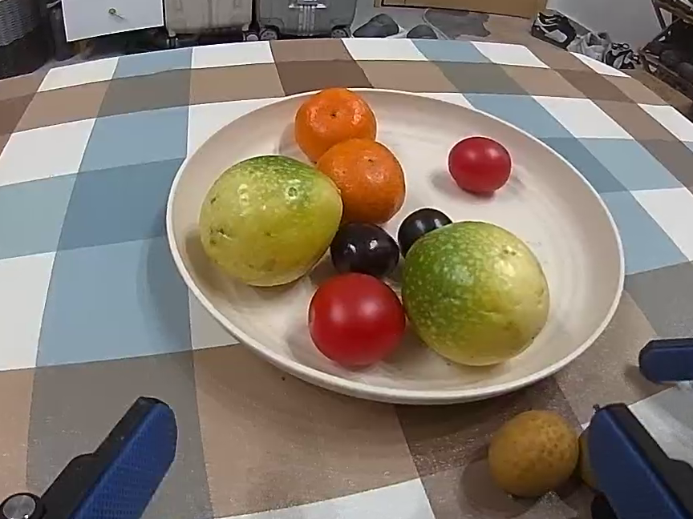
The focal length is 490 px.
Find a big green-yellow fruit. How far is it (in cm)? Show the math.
Position in the image: (271, 215)
Edge pixels: (237, 278), (299, 161)
Size in the image = √((299 - 237)² + (278 - 161)²) = 132 px
Actual size ≈ 5.3 cm
Distance from the camera = focal length · actual size / size in the image = 490 · 5.3 / 132 = 19.7 cm
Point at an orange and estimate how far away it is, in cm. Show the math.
Position in the image: (329, 118)
Edge pixels: (294, 135), (368, 106)
Size in the image = √((368 - 294)² + (135 - 106)²) = 79 px
Actual size ≈ 4.6 cm
Distance from the camera = focal length · actual size / size in the image = 490 · 4.6 / 79 = 28.5 cm
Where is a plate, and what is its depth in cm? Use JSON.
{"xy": [547, 204], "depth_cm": 27.6}
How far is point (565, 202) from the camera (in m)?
0.27
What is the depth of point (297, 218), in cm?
18.9
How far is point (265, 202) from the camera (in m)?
0.18
